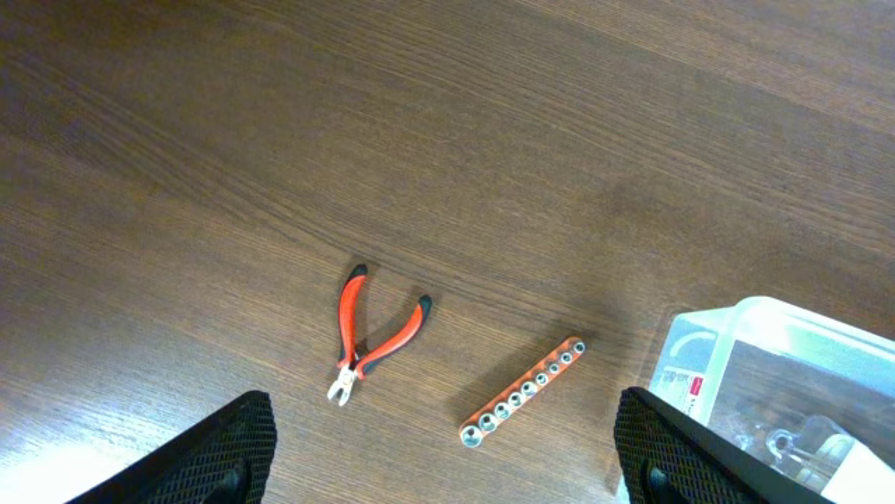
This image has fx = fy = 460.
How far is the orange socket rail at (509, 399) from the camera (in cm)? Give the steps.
Real size ≈ 12.3 cm
Opposite edges: (461, 441), (580, 341)
Size in pixels = sqrt((580 - 461)^2 + (441 - 341)^2) = 155 px
Distance from the camera = focal length * real size / size in pixels = 460 * 12.3 / 155 = 36.5 cm
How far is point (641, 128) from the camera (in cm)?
39.8
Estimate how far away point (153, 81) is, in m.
0.398
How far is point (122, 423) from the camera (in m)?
0.358
